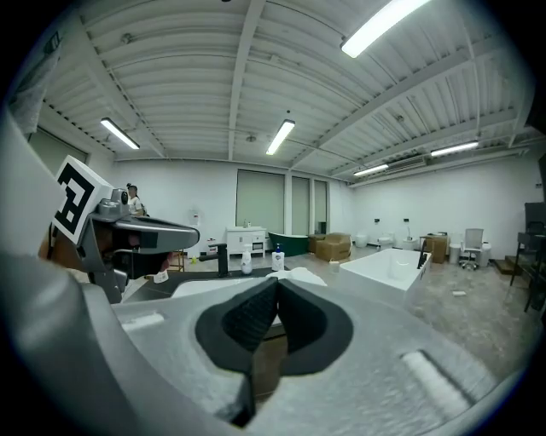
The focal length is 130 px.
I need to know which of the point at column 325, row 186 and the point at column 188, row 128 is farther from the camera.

The point at column 325, row 186.

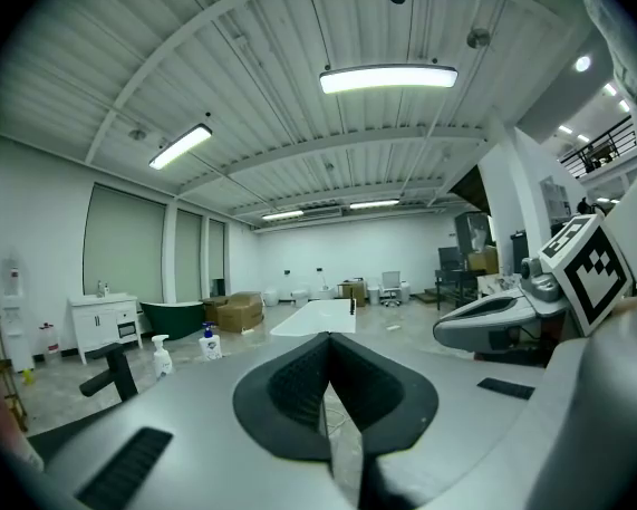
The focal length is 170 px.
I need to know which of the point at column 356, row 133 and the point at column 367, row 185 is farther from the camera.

The point at column 367, row 185.

